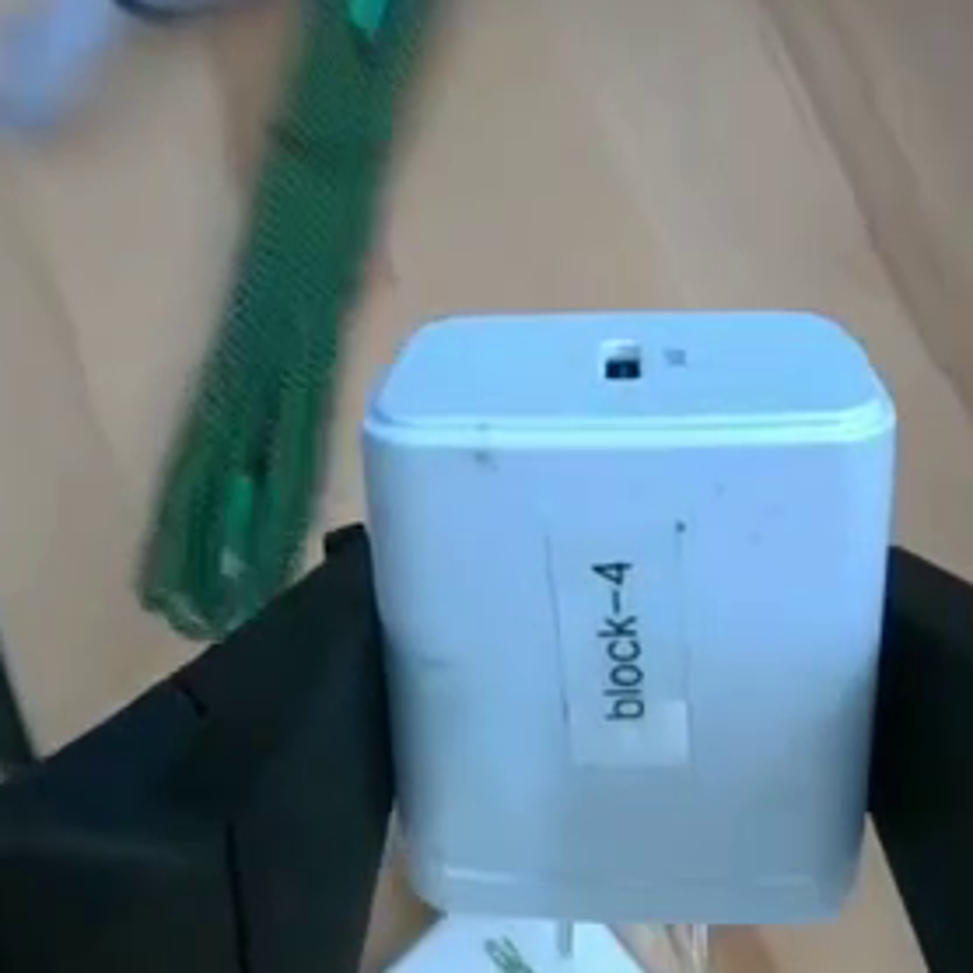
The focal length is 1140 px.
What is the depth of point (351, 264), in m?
0.23
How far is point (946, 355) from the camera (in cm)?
18.2
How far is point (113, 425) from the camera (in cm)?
25.2
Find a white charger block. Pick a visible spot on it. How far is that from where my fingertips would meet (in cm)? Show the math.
Where the fingertips would meet: pixel (634, 579), depth ≈ 10.9 cm
White charger block: pixel (624, 460), depth ≈ 8.0 cm
Forward = object depth − fingertip depth = 8.0 − 10.9 = -2.9 cm
Right of the fingertips ≈ -0.3 cm
Down from the fingertips ≈ -1.3 cm
Distance = √(forward² + right² + down²) = √((-2.9)² + (-0.3)² + (-1.3)²) = 3.2 cm
